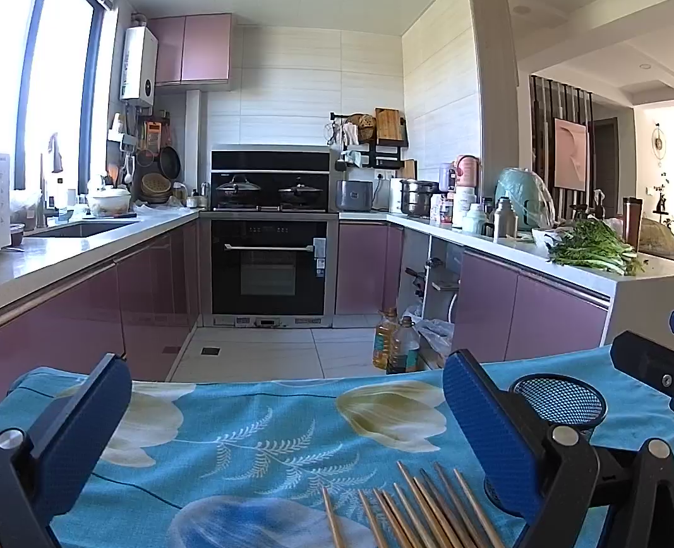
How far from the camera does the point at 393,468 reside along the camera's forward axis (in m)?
0.32

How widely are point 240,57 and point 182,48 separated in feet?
1.64

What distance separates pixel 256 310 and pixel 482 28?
224.5 cm

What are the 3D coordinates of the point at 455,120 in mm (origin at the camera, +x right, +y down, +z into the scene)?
(736, -905, 2149)

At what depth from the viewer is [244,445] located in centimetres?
33.2

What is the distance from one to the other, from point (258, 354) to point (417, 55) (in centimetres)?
237.9

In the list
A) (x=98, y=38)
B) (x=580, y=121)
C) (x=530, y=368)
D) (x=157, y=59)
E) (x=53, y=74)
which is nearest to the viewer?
(x=530, y=368)

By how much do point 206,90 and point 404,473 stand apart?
2.97 meters

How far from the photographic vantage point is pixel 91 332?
84.6 cm

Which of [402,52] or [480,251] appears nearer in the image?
[480,251]

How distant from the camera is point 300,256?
251.8 centimetres

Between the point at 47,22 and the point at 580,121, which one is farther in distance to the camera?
the point at 580,121

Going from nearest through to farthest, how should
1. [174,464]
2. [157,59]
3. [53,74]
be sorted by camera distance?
[174,464]
[53,74]
[157,59]

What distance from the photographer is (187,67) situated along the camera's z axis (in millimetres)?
2354

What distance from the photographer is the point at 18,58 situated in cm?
106.6

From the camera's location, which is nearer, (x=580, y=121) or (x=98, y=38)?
(x=98, y=38)

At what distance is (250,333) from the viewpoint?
8.138 feet

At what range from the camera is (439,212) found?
6.854 ft

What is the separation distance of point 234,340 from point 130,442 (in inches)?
82.69

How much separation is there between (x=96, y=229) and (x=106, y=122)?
89.3 centimetres

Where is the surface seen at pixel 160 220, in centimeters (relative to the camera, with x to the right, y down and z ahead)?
(-79.3, -23.4, 161.5)

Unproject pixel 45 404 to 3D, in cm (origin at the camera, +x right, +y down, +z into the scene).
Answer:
(-30.9, 15.2, 31.8)

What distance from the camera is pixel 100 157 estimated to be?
1.96 metres
